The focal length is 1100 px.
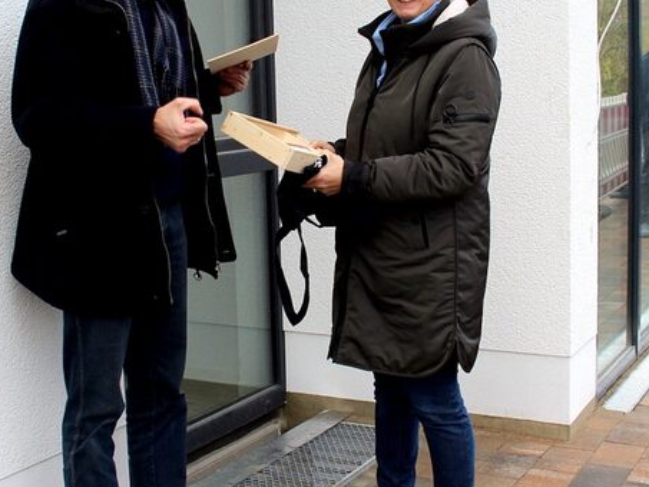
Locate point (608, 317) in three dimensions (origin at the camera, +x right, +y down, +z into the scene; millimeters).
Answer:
(1311, 340, 5247)

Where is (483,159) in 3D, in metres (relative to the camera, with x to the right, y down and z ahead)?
(0.41, -0.22, 2.92)

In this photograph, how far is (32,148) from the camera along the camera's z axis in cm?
262

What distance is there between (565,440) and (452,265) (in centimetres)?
164

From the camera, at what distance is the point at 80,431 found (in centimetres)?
277

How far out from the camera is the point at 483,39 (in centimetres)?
296

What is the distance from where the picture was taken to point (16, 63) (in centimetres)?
263

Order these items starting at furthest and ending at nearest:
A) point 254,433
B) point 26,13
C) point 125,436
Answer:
point 254,433 > point 125,436 > point 26,13

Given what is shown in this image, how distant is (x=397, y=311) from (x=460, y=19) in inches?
31.3

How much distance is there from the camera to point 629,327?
5.53 meters

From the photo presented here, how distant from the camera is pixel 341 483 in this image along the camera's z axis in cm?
386

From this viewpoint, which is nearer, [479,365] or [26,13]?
[26,13]

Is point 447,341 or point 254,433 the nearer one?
point 447,341

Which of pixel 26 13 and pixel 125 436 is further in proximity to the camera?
pixel 125 436

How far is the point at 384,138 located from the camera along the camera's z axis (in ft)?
9.88

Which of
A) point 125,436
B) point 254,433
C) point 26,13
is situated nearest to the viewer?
point 26,13

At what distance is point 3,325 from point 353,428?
1.93m

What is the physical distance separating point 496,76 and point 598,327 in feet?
7.78

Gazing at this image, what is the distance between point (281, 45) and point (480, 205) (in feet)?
6.07

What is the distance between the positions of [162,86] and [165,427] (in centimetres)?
95

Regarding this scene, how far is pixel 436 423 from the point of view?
10.0ft

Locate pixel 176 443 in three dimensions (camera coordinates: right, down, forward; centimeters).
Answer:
(-42, 56, 310)

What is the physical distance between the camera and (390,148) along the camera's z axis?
9.85 feet
